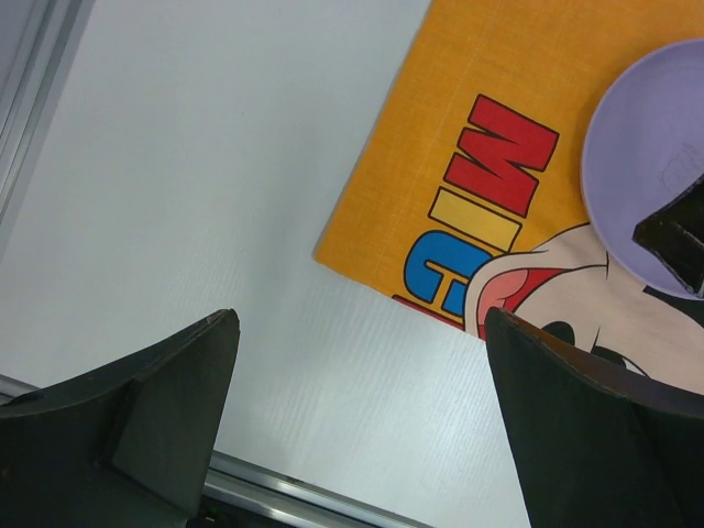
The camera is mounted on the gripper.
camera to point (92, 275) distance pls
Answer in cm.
33.8 centimetres.

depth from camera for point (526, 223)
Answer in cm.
34.5 centimetres.

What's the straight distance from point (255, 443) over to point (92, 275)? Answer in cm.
18.7 centimetres.

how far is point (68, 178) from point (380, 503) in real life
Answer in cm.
36.3 centimetres.

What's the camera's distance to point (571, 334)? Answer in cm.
35.2 centimetres.

